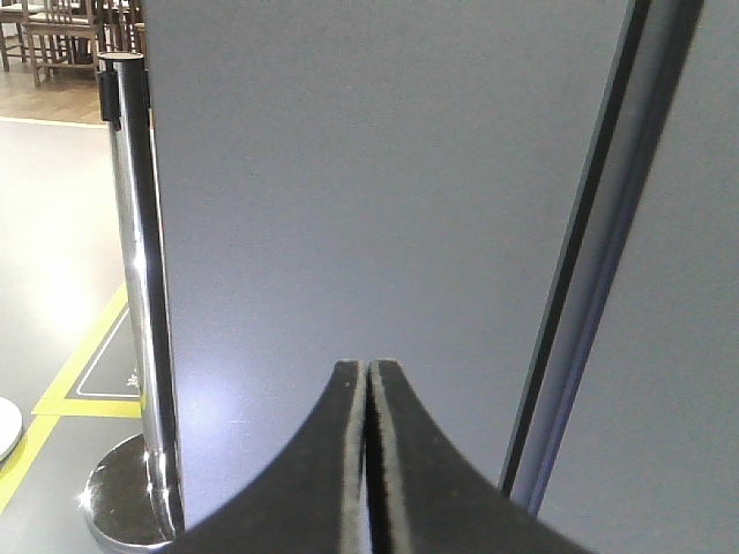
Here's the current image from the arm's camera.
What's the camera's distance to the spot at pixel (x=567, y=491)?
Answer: 68.2 cm
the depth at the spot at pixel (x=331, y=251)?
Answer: 52.7 cm
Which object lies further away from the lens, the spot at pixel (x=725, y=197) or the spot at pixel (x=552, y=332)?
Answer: the spot at pixel (x=552, y=332)
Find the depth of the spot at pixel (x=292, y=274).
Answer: 53.6 cm
